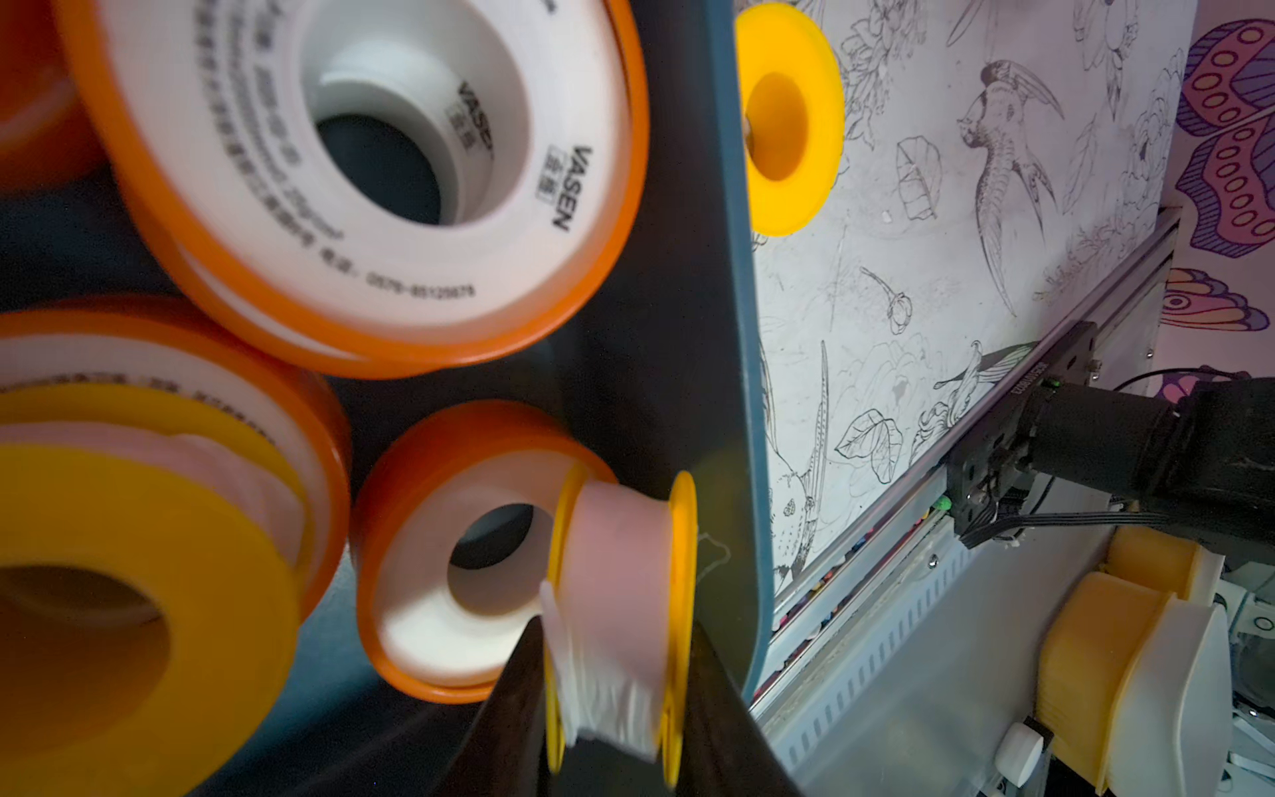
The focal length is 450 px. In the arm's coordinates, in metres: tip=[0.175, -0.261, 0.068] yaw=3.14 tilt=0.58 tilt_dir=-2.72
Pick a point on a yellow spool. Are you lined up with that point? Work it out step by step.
Yellow spool: pixel (790, 73)
Spot straight below the gripper: (539, 537)
Gap right in the image ≈ 0.079 m
Gap up in the image ≈ 0.125 m
Image right, in the arm's axes = (cos(yaw), sin(yaw)) = (cos(3.14), sin(3.14)) = (-1.000, 0.002)
Image up, in the arm's axes = (-sin(yaw), cos(yaw)) = (-0.002, -1.000)
Move = gap right · image right + gap up · image up = 0.079 · (-1.000, 0.002) + 0.125 · (-0.002, -1.000) = (-0.079, -0.125) m
Goal = tip + move = (0.175, -0.261) + (-0.079, -0.125) = (0.096, -0.386) m
Distance to move = √((-0.079)² + (-0.125)²) = 0.148 m
Lined up (within 0.02 m)? 0.148 ≥ 0.02, so no
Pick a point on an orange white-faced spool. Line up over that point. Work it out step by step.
Orange white-faced spool: pixel (139, 363)
Spot straight below the gripper: (539, 537)
Gap right in the image ≈ -0.070 m
Gap up in the image ≈ 0.060 m
Image right, in the arm's axes = (cos(yaw), sin(yaw)) = (cos(3.14), sin(3.14)) = (-1.000, 0.002)
Image up, in the arm's axes = (-sin(yaw), cos(yaw)) = (-0.002, -1.000)
Move = gap right · image right + gap up · image up = -0.070 · (-1.000, 0.002) + 0.060 · (-0.002, -1.000) = (0.070, -0.060) m
Goal = tip + move = (0.175, -0.261) + (0.070, -0.060) = (0.245, -0.321) m
Distance to move = √(0.070² + (-0.060)²) = 0.092 m
Lined up before moving (within 0.02 m)? 0.092 ≥ 0.02, so no
